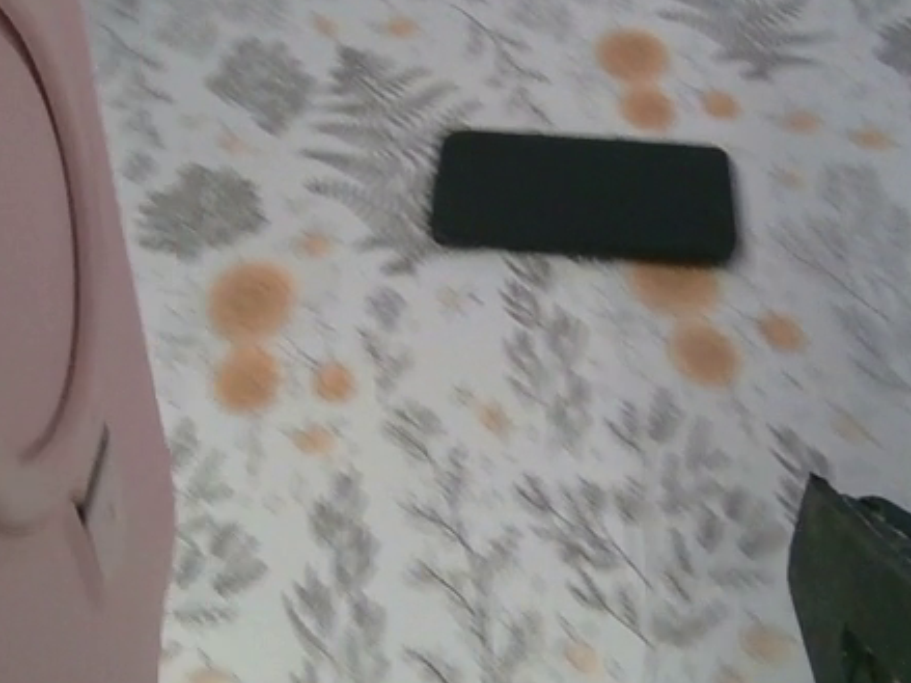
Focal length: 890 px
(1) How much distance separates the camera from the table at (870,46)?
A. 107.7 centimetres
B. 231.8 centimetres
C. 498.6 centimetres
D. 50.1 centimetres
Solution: D. 50.1 centimetres
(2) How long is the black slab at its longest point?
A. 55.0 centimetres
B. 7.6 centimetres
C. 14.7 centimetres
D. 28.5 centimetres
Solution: C. 14.7 centimetres
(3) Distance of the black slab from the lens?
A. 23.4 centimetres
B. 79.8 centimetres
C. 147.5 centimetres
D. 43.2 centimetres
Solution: D. 43.2 centimetres
